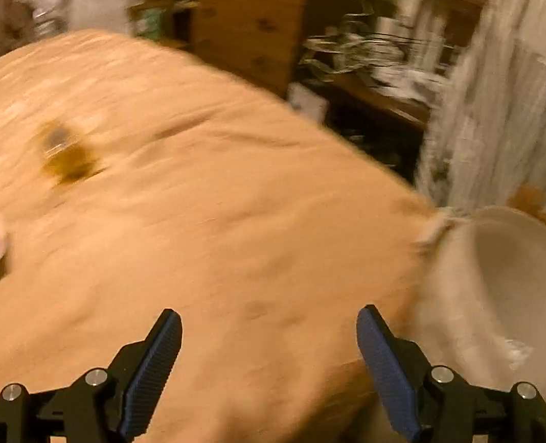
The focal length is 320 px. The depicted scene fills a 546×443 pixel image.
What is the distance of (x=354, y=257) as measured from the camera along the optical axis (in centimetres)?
23.5

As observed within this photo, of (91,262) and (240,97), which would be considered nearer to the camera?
(91,262)

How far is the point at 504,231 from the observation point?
0.28 meters

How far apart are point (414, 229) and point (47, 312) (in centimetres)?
30.6

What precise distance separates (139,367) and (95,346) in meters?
0.12

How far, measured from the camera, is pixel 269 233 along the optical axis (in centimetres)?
23.8

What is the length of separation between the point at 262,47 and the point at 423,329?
1.24 meters

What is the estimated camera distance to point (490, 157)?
1.860 feet

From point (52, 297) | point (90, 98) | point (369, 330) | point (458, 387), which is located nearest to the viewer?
point (458, 387)

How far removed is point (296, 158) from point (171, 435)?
0.26 metres

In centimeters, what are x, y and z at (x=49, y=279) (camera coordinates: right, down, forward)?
(-16.4, 4.0, 18.5)

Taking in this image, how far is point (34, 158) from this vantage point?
28.1 centimetres

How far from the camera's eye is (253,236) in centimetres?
23.4

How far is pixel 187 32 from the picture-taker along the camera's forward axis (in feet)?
4.99

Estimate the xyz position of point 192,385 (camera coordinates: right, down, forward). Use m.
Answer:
(-0.045, 0.092, 0.156)

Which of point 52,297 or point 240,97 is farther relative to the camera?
point 240,97

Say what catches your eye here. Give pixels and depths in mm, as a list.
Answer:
- white bin (523,308): 290 mm
- yellowish wrapper (66,155): 249 mm
- cluttered desk (380,68): 896 mm
- tan bedspread (191,216): 241 mm
- wooden dresser (252,17): 1107 mm

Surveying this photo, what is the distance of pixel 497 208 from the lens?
0.27 meters
